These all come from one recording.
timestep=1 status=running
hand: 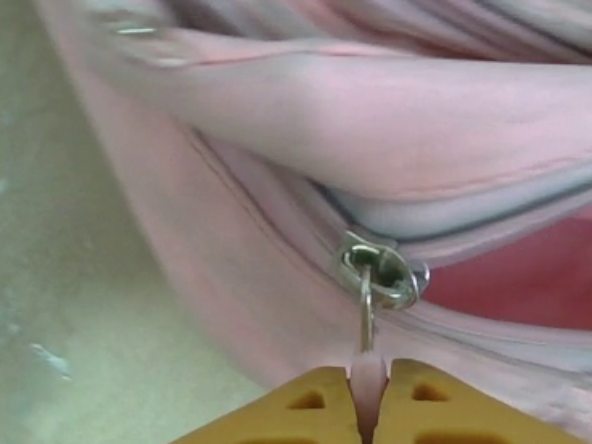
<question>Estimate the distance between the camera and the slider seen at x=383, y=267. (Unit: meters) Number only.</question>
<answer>0.092</answer>
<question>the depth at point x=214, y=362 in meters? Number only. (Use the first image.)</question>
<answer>0.180</answer>
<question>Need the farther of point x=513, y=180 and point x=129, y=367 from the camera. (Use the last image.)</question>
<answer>point x=129, y=367</answer>
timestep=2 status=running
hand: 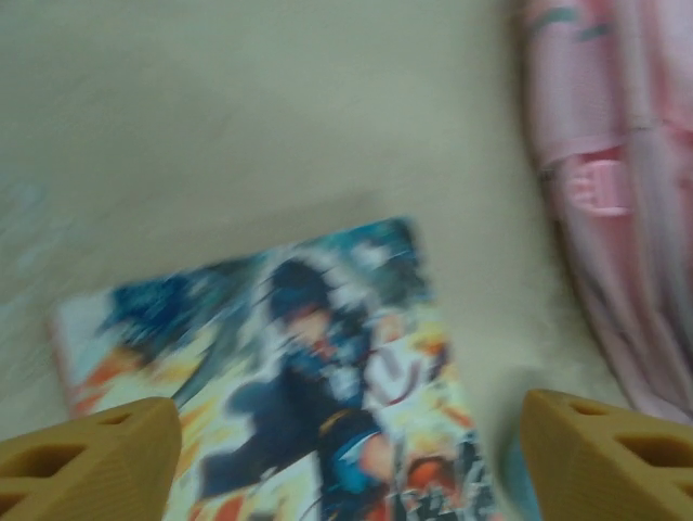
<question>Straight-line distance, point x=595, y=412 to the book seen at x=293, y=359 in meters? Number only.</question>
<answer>0.112</answer>
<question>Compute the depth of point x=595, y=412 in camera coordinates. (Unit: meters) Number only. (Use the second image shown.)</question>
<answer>0.079</answer>
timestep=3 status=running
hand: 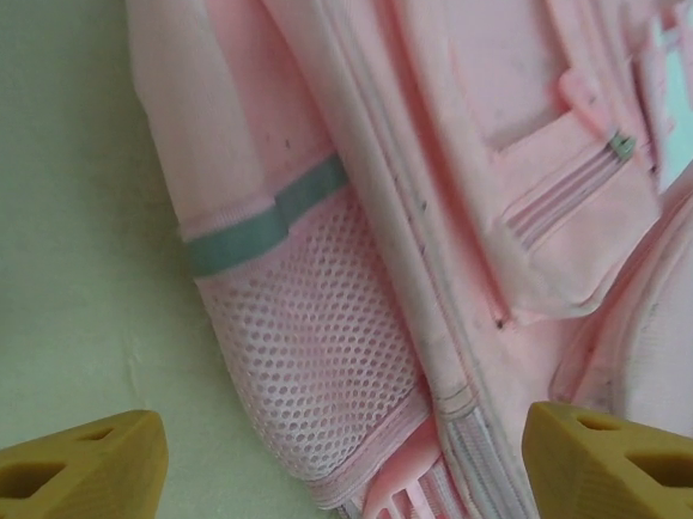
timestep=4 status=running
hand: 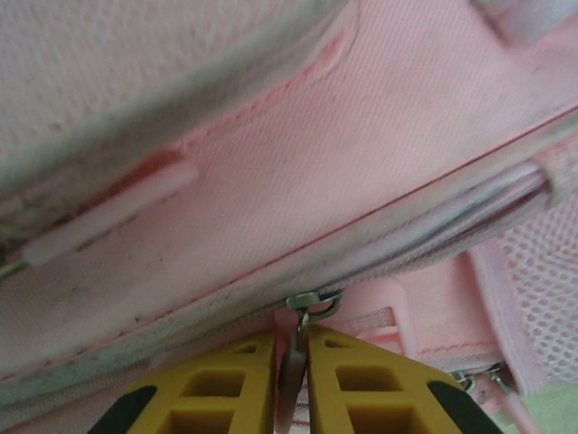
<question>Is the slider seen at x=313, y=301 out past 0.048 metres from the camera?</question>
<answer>yes</answer>
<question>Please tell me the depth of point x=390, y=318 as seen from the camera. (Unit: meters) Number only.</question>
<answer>0.100</answer>
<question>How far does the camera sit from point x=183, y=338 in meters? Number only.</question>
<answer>0.079</answer>
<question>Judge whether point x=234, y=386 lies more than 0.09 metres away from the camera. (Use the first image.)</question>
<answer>yes</answer>
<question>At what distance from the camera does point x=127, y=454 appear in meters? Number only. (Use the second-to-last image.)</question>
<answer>0.079</answer>
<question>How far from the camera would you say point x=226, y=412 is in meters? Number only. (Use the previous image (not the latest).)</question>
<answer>0.150</answer>
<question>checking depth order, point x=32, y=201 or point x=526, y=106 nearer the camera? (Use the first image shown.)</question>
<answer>point x=526, y=106</answer>
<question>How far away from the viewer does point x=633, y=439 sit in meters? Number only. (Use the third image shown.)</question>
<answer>0.075</answer>
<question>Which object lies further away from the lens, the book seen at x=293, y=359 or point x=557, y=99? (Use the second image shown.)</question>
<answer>point x=557, y=99</answer>
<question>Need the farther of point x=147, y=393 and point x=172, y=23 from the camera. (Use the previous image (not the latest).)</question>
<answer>point x=147, y=393</answer>
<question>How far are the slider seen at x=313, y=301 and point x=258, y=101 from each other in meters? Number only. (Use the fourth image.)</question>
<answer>0.046</answer>
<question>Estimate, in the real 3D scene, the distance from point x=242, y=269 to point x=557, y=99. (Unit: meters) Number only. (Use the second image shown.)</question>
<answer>0.222</answer>
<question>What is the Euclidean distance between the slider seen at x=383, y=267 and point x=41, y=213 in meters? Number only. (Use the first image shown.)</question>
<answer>0.114</answer>
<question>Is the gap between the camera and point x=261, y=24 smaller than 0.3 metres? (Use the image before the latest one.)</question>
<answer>yes</answer>
